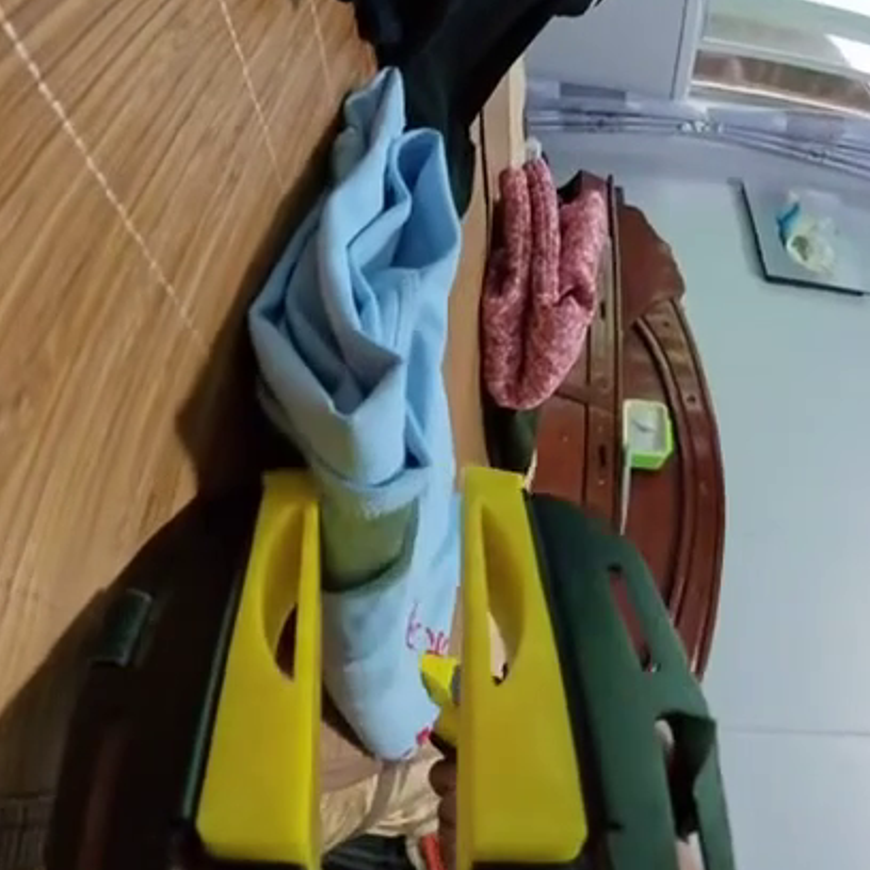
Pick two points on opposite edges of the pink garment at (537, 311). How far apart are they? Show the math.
True size ≈ 42.1 cm
Edges: (521, 408), (556, 197)
Size in the image = √((556 - 521)² + (408 - 197)²) = 214 px
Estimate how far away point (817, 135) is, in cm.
228.2
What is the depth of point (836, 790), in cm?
144.4
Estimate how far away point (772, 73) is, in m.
2.335
